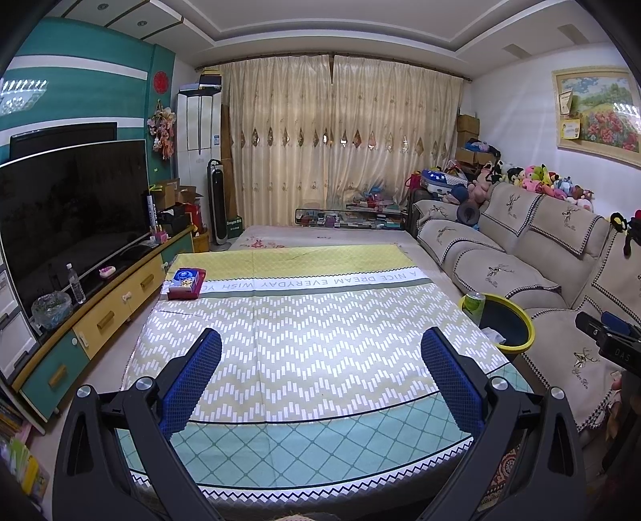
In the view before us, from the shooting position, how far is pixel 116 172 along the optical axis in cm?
129.3

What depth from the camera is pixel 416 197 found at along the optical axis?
2.45 meters

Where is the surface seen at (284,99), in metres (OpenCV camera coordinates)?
(-0.398, -1.948, 2.444)

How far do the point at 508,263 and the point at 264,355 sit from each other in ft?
5.13

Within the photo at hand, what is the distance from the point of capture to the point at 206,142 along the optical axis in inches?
88.15

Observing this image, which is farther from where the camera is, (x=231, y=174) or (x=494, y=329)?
(x=231, y=174)

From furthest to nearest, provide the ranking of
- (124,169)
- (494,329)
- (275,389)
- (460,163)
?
1. (460,163)
2. (124,169)
3. (494,329)
4. (275,389)

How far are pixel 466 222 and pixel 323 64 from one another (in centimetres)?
237.9

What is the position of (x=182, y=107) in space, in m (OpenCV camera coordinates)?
(-1.422, -1.632, 1.904)

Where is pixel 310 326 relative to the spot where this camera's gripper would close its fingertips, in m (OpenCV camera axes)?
(-0.013, 0.070, 0.274)

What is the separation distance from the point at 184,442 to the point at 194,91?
9.486ft

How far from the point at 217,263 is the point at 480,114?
333.1 centimetres

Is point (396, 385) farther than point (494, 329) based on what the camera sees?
No

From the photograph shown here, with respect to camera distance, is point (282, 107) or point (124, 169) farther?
point (282, 107)

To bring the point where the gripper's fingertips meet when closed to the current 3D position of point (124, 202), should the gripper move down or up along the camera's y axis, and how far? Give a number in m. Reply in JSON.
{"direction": "up", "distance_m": 0.514}

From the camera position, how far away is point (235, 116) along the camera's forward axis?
2496 millimetres

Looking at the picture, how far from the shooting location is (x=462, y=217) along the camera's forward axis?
2.05 meters

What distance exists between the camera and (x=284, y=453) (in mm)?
205

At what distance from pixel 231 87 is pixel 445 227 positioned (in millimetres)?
2867

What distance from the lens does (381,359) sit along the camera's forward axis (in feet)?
1.11

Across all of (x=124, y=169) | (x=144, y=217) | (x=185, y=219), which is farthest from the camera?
(x=185, y=219)

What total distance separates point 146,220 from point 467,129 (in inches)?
141.26

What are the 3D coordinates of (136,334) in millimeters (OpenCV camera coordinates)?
(-1176, 453, 1232)

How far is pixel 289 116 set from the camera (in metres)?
2.55

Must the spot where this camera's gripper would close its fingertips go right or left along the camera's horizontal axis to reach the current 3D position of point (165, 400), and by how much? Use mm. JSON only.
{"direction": "left", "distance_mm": 49}

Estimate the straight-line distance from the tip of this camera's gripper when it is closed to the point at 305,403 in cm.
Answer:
19.4

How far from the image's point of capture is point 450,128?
8.016 ft
